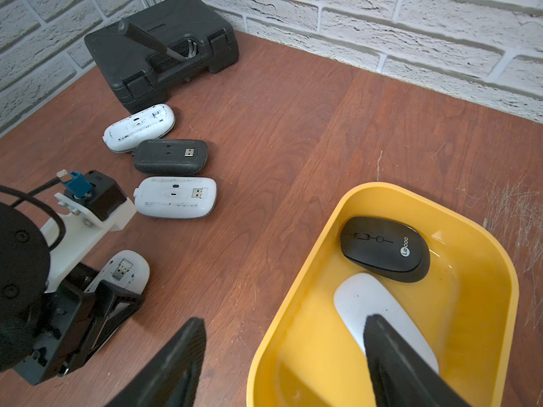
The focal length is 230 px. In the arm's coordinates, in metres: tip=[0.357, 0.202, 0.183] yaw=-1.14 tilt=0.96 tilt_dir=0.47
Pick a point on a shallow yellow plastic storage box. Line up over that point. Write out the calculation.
Shallow yellow plastic storage box: at (309, 365)
Spot straight below the gripper: (295, 331)
Gap right in the image ≈ 0.013 m
Gap up in the image ≈ -0.028 m
Image right, in the arm's axes = (cos(yaw), sin(yaw)) = (cos(-1.14), sin(-1.14)) = (0.418, -0.909)
Image up, in the arm's axes = (-sin(yaw), cos(yaw)) = (0.909, 0.418)
Move = gap right * image right + gap up * image up = 0.013 * (0.418, -0.909) + (-0.028) * (0.909, 0.418) = (-0.020, -0.024) m
New position = tip + move = (0.357, 0.202) + (-0.020, -0.024) = (0.337, 0.178) m
Length of the move = sqrt((-0.020)^2 + (-0.024)^2) = 0.031 m
Lined up to begin with (within 0.02 m)? 0.031 >= 0.02, so no
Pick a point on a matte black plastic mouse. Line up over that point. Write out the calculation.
Matte black plastic mouse: at (382, 245)
Spot straight below the gripper: (295, 331)
Gap right in the image ≈ 0.096 m
Gap up in the image ≈ 0.078 m
Image right, in the arm's axes = (cos(yaw), sin(yaw)) = (cos(-1.14), sin(-1.14)) = (0.418, -0.909)
Image up, in the arm's axes = (-sin(yaw), cos(yaw)) = (0.909, 0.418)
Move = gap right * image right + gap up * image up = 0.096 * (0.418, -0.909) + 0.078 * (0.909, 0.418) = (0.111, -0.055) m
New position = tip + move = (0.357, 0.202) + (0.111, -0.055) = (0.468, 0.147) m
Length of the move = sqrt(0.111^2 + (-0.055)^2) = 0.124 m
Lined up to begin with (within 0.02 m)? 0.124 >= 0.02, so no
